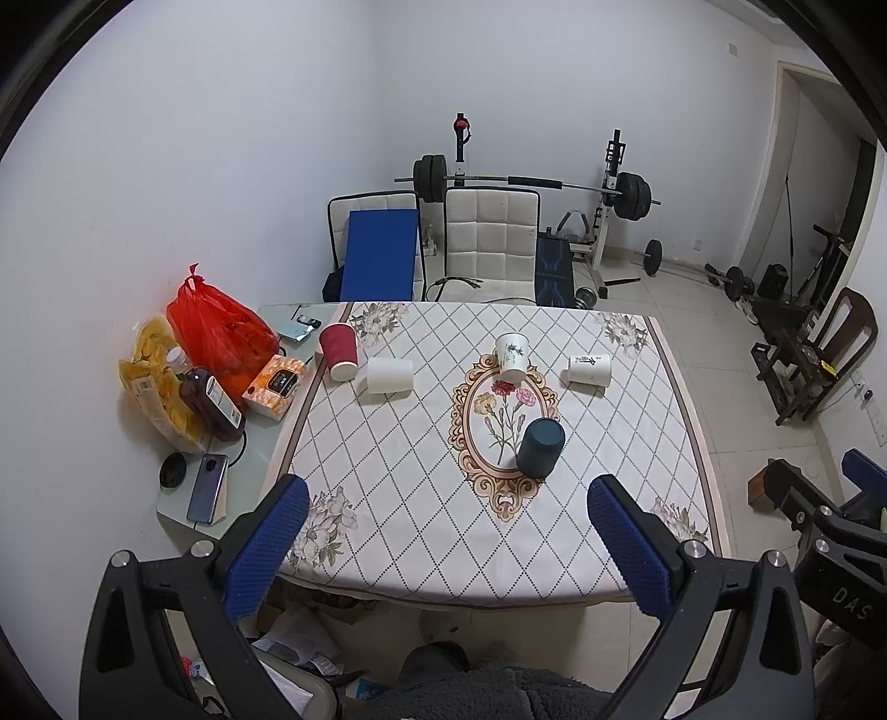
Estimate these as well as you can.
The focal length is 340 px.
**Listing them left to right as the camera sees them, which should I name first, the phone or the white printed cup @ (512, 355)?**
the phone

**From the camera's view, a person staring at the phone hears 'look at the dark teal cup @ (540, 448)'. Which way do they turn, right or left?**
right

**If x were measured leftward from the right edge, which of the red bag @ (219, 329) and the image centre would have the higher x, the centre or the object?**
the object

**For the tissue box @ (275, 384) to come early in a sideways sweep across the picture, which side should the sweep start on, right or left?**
left

